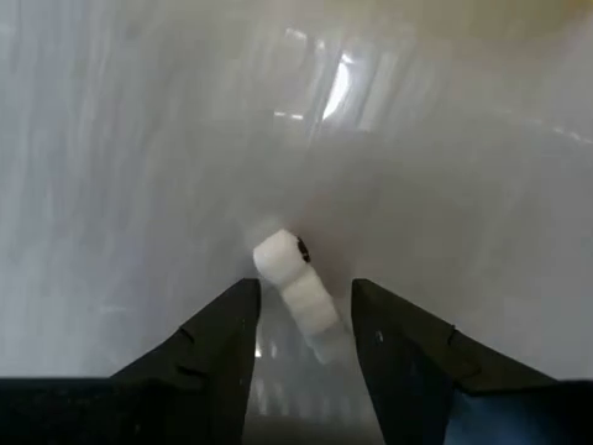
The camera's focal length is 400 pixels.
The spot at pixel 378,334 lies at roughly 8.6cm from the camera.
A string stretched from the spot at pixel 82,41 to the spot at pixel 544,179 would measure 12.2cm.
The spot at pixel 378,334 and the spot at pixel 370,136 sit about 4.8cm from each other.
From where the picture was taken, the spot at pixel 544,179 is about 11.6cm away.
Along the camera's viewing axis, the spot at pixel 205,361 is 6.1cm out.
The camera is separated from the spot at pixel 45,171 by 8.8cm.
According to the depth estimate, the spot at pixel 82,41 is 8.2cm from the camera.
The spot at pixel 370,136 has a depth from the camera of 10.2cm.
